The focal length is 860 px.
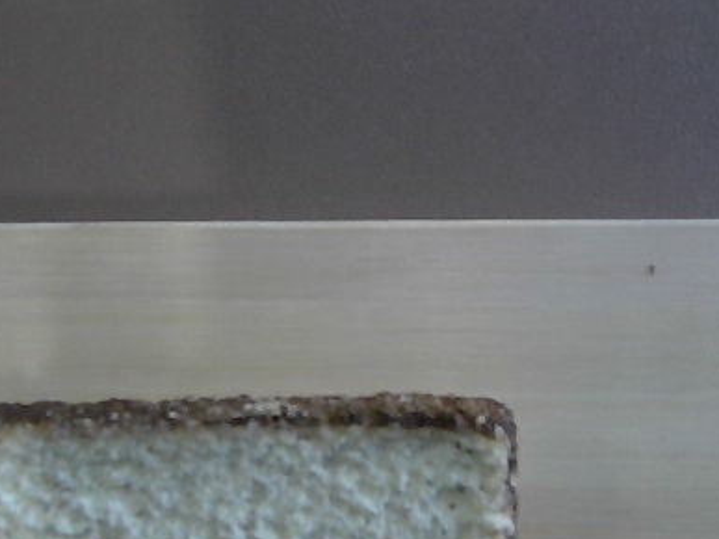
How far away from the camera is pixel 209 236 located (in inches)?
7.23

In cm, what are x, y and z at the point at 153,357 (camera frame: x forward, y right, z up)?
(18.3, -4.4, -1.9)

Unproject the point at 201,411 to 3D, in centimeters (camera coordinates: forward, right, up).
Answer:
(17.3, -3.2, -2.9)

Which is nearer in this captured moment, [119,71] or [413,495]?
[413,495]

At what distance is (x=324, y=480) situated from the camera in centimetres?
16.8

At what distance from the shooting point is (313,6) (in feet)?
0.633

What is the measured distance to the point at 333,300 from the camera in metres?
0.181

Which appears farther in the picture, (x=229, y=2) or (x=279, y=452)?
(x=229, y=2)

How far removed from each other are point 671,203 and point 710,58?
1.29 inches

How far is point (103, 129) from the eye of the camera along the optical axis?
19.6 cm

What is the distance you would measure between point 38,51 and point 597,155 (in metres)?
0.128

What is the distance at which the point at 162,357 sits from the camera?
0.183m

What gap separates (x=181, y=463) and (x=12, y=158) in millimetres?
82

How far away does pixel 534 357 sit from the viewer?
0.581 feet

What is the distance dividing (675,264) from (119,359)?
0.118m

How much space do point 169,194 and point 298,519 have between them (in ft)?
0.254

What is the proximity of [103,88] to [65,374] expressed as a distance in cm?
6.5

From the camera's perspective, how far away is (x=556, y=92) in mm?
189

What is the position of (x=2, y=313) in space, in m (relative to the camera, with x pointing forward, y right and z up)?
(0.186, -0.076, -0.009)

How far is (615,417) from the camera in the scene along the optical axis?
176 millimetres
